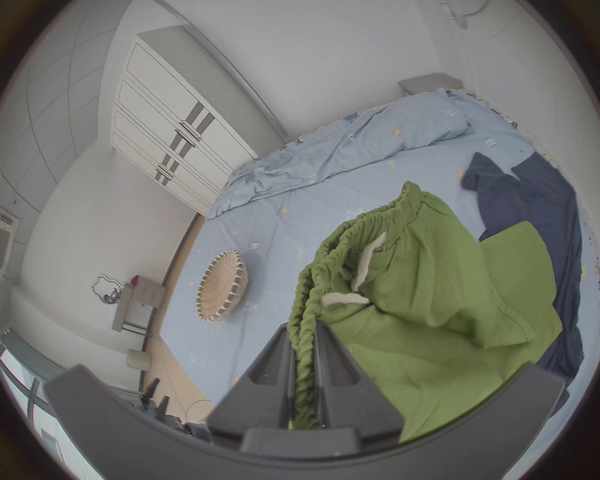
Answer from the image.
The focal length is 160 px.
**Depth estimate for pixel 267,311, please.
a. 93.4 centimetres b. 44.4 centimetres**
b

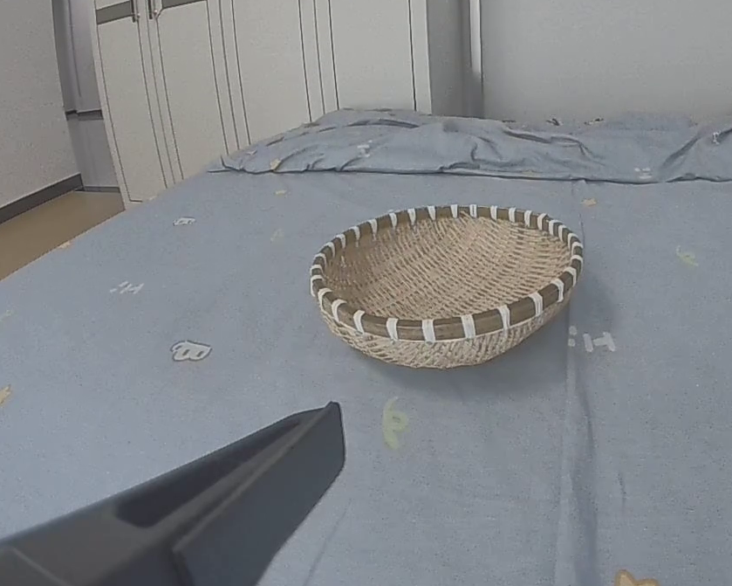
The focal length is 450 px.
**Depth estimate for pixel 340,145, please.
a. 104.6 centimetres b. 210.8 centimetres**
a

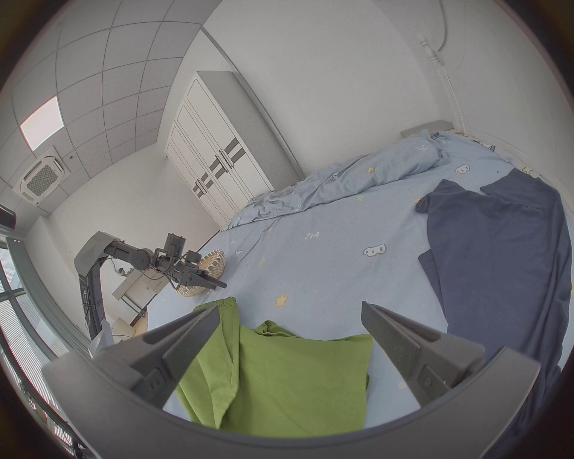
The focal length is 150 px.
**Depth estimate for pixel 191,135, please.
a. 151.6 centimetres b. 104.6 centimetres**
a

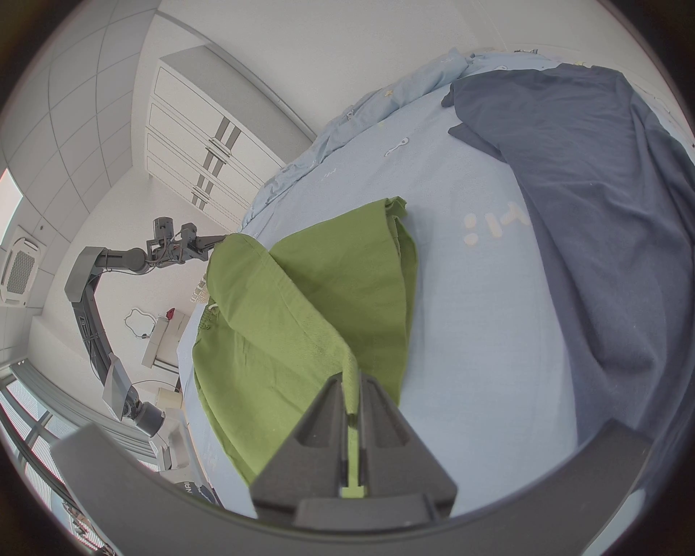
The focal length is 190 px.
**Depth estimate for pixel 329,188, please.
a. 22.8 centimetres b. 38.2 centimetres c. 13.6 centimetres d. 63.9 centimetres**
b

